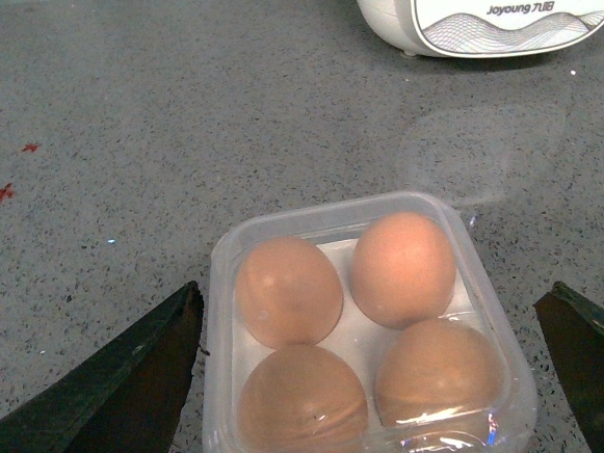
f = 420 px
Operator: Is the egg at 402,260 aligned with the gripper to within 10 mm, going by the line the gripper points along?
Robot: No
Operator: What horizontal direction, left or right, takes the box at 310,221 to the egg in this picture?
Robot: Right
